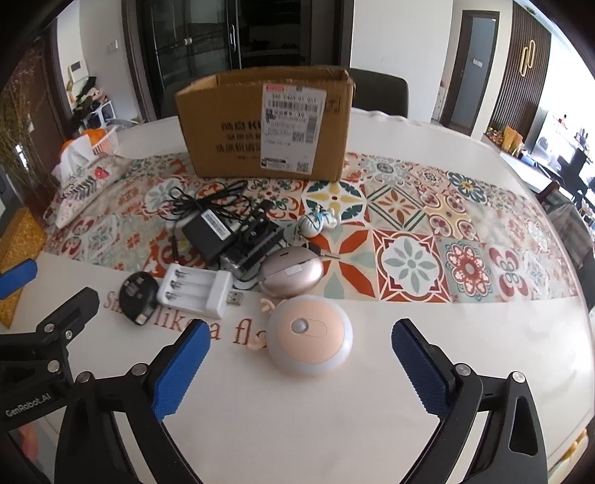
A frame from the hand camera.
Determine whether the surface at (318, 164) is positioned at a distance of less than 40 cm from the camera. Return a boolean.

true

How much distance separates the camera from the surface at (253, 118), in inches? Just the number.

9.6

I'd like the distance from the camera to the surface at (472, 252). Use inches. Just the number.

10.2

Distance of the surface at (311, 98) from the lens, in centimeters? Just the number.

21.8

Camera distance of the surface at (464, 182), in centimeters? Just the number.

36.3

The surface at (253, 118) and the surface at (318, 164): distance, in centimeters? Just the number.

11.0

